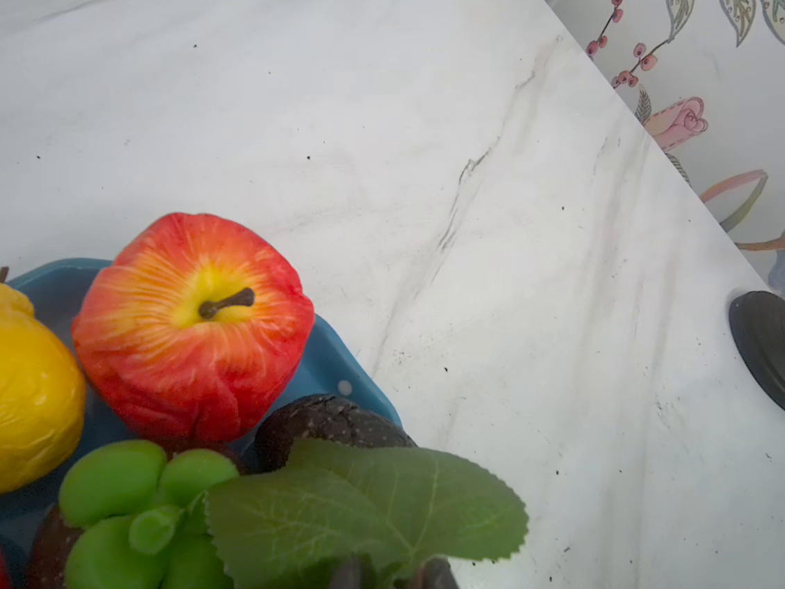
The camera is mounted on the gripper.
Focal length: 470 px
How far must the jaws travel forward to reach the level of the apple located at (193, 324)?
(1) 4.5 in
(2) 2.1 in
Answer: (2)
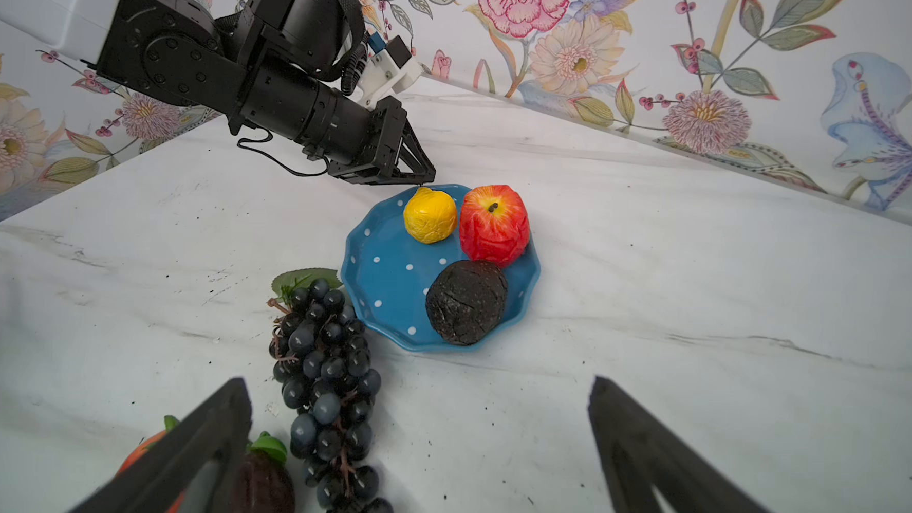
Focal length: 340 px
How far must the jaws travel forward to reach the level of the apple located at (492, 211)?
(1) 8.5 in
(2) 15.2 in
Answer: (1)
